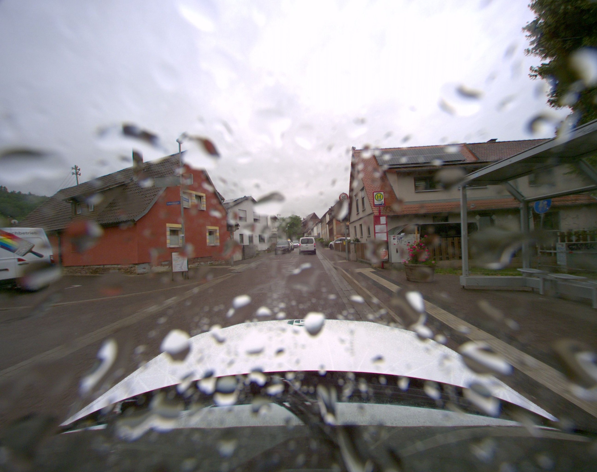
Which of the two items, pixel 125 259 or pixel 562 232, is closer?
pixel 562 232

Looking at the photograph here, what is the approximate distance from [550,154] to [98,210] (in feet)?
64.5

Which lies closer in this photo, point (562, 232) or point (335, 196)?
point (562, 232)

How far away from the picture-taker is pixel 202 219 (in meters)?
15.6

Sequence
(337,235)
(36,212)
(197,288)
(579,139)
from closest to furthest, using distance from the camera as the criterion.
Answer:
(579,139) → (197,288) → (36,212) → (337,235)

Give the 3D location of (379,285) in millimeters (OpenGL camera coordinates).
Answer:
(1950, -1279, -5699)

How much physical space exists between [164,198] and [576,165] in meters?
15.9

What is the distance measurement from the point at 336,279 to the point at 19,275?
38.0 ft

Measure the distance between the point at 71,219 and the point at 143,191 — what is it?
20.3 ft

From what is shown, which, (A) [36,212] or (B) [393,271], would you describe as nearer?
(B) [393,271]

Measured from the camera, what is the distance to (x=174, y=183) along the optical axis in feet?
34.1

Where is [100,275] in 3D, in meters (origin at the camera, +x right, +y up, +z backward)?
(-11.51, -2.28, -12.74)

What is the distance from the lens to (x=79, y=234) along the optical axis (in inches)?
537

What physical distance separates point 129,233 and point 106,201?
4.63m

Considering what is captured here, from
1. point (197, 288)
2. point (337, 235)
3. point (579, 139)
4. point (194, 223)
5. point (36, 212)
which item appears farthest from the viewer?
point (337, 235)

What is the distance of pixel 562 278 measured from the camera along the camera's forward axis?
401 cm

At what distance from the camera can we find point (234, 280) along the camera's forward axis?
30.2ft

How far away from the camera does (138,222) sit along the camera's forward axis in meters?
11.7

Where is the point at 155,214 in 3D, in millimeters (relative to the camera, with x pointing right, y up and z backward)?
(-8271, 1098, -12573)

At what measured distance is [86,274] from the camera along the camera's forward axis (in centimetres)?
1334

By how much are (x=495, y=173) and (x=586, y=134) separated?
184cm

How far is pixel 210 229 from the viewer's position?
16.4 metres

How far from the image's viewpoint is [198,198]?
628 inches
